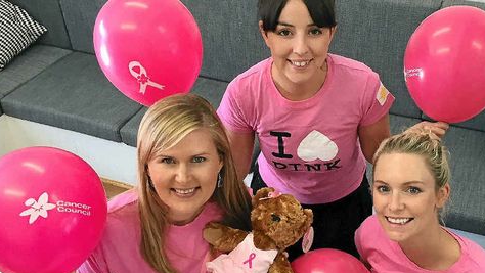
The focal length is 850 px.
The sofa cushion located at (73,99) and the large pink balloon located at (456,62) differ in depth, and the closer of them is the large pink balloon.
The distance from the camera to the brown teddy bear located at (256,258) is 179.4 cm.
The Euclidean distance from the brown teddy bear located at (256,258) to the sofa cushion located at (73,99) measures 174.3 cm.
